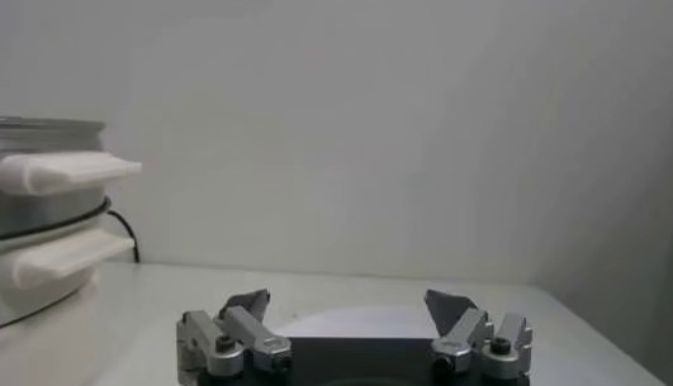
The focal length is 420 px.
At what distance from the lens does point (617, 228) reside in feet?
2.108

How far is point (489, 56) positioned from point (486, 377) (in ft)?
1.805

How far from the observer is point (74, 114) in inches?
24.25

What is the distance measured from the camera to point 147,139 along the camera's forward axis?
61.8 cm

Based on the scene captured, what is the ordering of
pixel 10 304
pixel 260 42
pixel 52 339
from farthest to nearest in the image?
pixel 260 42 → pixel 52 339 → pixel 10 304

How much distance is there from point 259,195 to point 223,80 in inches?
6.95

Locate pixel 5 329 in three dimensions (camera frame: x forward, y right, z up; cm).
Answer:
(25.9, -21.3, -8.8)

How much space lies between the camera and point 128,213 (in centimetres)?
63.7

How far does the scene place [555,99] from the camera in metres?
0.607

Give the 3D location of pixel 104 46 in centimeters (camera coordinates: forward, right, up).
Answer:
(59.9, -33.9, 21.4)

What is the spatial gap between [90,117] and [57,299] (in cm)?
40.6

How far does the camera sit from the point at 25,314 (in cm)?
27.2

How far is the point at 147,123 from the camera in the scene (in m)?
0.615

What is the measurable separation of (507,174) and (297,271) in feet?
1.161

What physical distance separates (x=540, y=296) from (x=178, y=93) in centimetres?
61.4

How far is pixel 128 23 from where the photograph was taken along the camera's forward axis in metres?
0.593

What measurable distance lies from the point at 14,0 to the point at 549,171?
2.699 ft

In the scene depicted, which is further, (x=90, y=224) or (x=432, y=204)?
(x=432, y=204)

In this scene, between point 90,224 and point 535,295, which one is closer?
point 90,224

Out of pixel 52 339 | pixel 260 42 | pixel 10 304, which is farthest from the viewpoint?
pixel 260 42

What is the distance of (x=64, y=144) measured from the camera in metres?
0.290

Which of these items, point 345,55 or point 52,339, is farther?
point 345,55

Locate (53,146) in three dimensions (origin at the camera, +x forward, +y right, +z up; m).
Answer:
(0.280, -0.194, 0.032)
